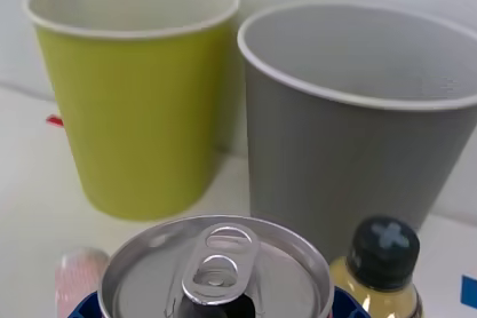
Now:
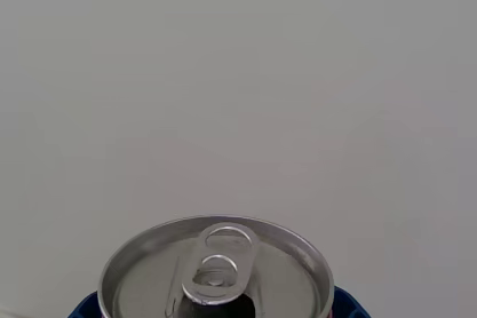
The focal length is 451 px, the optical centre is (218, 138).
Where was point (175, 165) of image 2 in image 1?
out of view
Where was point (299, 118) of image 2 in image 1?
out of view
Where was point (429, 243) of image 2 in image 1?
out of view
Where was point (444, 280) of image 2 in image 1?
out of view
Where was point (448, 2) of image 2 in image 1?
out of view
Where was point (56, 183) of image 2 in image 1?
out of view
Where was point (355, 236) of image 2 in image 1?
out of view
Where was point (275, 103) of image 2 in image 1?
out of view
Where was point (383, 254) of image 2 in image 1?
out of view
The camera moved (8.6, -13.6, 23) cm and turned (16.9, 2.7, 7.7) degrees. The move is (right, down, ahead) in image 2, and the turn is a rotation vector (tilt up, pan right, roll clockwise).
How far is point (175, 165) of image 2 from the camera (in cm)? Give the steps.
Match in image 1: out of view, so can't triangulate
Depth ≈ 21.5 cm
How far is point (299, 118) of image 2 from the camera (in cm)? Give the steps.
Match in image 1: out of view, so can't triangulate
Depth ≈ 18.9 cm
